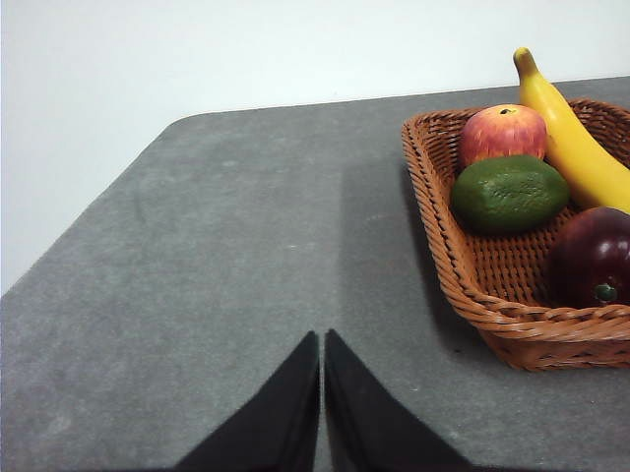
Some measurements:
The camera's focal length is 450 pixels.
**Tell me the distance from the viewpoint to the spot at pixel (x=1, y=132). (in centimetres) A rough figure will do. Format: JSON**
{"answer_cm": 74}

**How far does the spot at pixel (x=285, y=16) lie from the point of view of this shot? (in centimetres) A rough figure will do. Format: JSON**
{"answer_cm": 64}

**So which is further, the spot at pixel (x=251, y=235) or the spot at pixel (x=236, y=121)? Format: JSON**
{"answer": "spot at pixel (x=236, y=121)"}

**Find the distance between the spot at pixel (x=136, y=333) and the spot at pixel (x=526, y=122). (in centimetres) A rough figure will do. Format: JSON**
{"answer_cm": 33}

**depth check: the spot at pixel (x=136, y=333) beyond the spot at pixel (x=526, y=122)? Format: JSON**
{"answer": false}

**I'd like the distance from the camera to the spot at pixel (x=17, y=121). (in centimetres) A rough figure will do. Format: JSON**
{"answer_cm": 73}

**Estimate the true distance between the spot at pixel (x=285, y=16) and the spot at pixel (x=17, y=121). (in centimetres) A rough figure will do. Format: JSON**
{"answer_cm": 47}

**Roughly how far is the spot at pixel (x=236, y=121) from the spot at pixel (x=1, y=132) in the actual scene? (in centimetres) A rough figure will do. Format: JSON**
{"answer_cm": 40}

